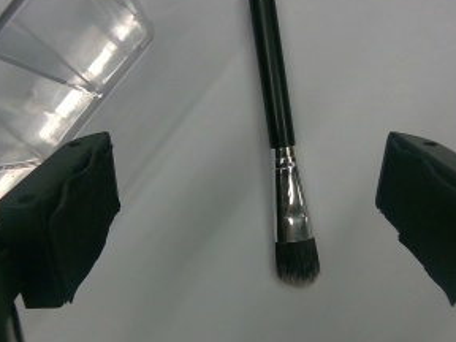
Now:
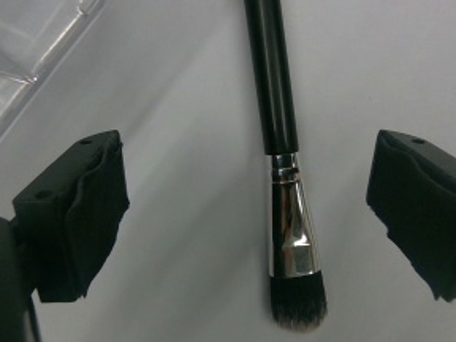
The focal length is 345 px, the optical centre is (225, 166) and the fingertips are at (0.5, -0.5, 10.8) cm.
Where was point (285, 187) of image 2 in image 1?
[285, 172]
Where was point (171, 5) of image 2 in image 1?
[201, 40]
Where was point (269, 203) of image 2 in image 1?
[274, 185]
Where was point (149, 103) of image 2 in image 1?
[182, 113]
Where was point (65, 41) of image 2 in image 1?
[123, 68]
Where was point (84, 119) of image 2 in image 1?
[135, 125]
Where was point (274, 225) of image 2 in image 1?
[278, 201]
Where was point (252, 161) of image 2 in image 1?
[261, 154]
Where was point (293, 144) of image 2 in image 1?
[291, 139]
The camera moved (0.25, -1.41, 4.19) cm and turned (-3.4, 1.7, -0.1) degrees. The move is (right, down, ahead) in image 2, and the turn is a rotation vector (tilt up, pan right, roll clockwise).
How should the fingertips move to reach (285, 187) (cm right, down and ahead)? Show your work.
Match in image 1: (285, 172)
Lens distortion: small
Corrected for the turn = (285, 172) rotated by (3.4, -1.7, 0.1) degrees = (275, 152)
Parallax in y = 152 - 187 = -35 px
Pixels from centre = 152 - 166 = -14 px
Depth = (focal length * move down - pixels from centre * move ahead) / parallax = (345 * (-1.41) - (-14) * 4.19) / (-35) = (-486.45 - (-58.66)) / (-35) = -427.79 / (-35) = 12.2 cm
Right of the camera = (x - centre x) * depth / focal length = (285 - 225) * 12.2 / 345 = 2.1 cm
Down from the camera = (y - centre y) * depth / focal length = (187 - 166) * 12.2 / 345 = 0.7 cm
Offset = (right, down, depth) - fingertips = (2.1, 0.7, 12.2) - (0.5, -0.5, 10.8) = (1.6, 1.2, 1.4) cm
Between the fingers? maybe
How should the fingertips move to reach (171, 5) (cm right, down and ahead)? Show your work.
Match in image 1: (201, 40)
Lens distortion: small
Corrected for the turn = (201, 40) rotated by (3.4, -1.7, 0.1) degrees = (190, 16)
Parallax in x = 190 - 171 = 19 px
Pixels from centre = 190 - 225 = -35 px
Depth = (focal length * move right - pixels from centre * move ahead) / parallax = (345 * 0.25 - (-35) * 4.19) / 19 = (86.25 - (-146.65)) / 19 = 232.9 / 19 = 12.3 cm
Right of the camera = (x - centre x) * depth / focal length = (171 - 225) * 12.3 / 345 = -1.9 cm
Down from the camera = (y - centre y) * depth / focal length = (5 - 166) * 12.3 / 345 = -5.7 cm
Offset = (right, down, depth) - fingertips = (-1.9, -5.7, 12.3) - (0.5, -0.5, 10.8) = (-2.4, -5.2, 1.5) cm
Between the fingers? no
